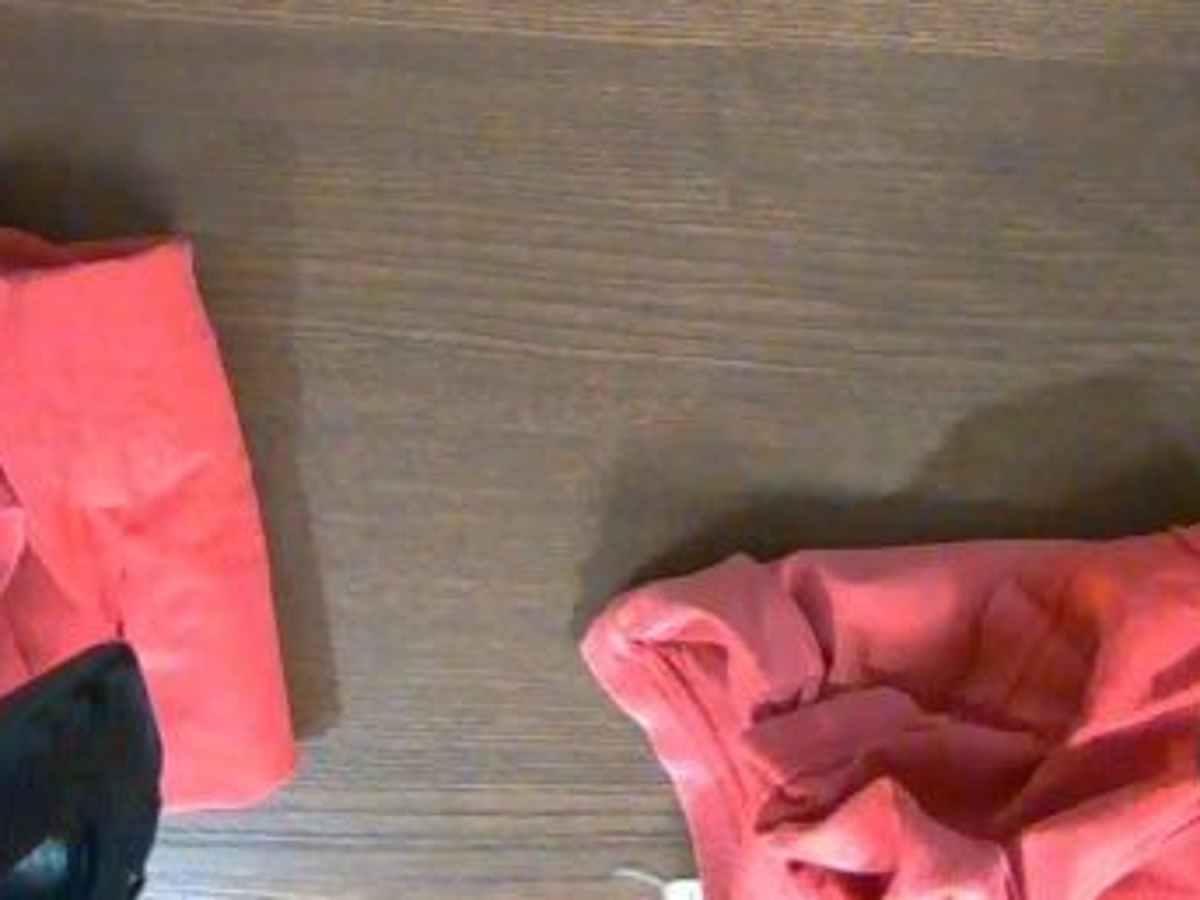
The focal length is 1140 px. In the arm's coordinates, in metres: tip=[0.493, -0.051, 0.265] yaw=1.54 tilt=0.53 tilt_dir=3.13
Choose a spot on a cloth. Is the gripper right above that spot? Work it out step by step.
Cloth: at (921, 705)
Spot straight below the gripper: (690, 462)
Offset right in the image ≈ 0.069 m
Offset up in the image ≈ -0.068 m
Image right, in the arm's axes = (cos(yaw), sin(yaw)) = (cos(1.54), sin(1.54)) = (0.031, 1.000)
Image up, in the arm's axes = (-sin(yaw), cos(yaw)) = (-1.000, 0.031)
Move = offset right × image right + offset up × image up = 0.069 × (0.031, 1.000) + (-0.068) × (-1.000, 0.031) = (0.070, 0.067) m
Goal = tip + move = (0.493, -0.051) + (0.070, 0.067) = (0.563, 0.016) m
Length of the move = √(0.070² + 0.067²) = 0.097 m
Lined up (within 0.02 m)? 0.097 ≥ 0.02, so no
